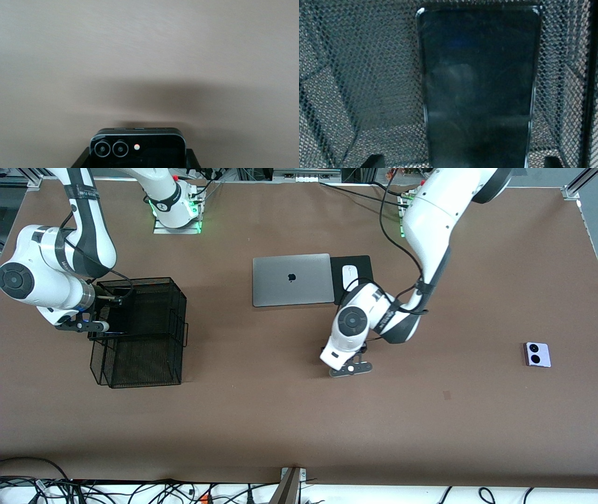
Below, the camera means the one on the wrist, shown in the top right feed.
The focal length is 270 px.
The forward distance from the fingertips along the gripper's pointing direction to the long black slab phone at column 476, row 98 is 1.1 cm.
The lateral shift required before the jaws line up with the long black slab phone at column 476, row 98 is 0.6 cm right.
